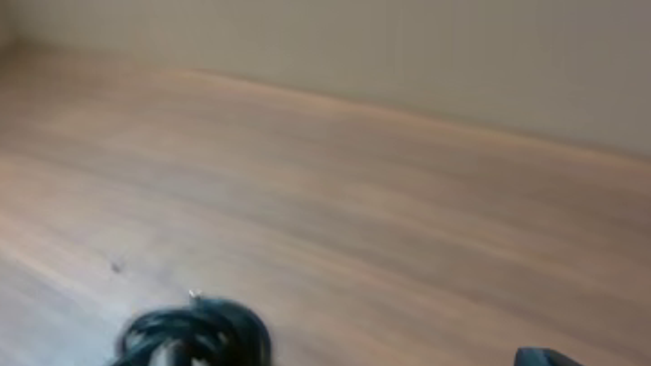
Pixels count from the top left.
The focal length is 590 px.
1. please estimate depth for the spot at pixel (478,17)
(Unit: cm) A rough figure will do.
58 cm
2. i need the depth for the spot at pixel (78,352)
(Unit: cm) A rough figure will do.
44 cm
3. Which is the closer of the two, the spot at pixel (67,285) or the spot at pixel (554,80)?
The spot at pixel (67,285)
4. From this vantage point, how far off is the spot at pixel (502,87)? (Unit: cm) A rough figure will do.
61 cm
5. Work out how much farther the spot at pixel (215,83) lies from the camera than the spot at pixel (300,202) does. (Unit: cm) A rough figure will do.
21 cm
